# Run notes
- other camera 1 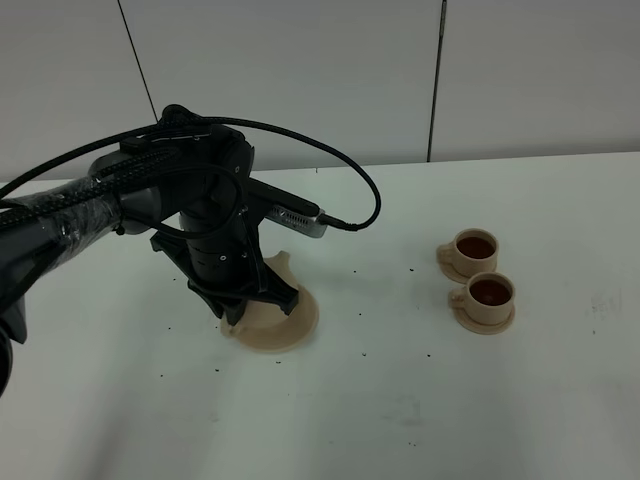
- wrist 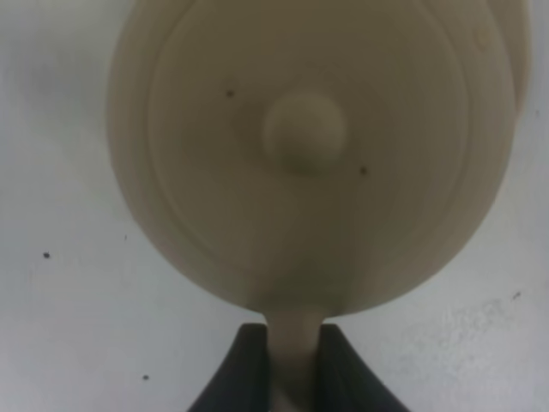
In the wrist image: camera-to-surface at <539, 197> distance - 0.18 meters
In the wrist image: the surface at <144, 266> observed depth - 0.21 meters
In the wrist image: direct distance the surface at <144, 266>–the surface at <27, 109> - 0.07 meters
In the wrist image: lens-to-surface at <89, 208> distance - 0.21 meters
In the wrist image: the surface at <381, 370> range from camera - 0.22 meters
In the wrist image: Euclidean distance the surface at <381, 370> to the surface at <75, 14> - 0.18 meters
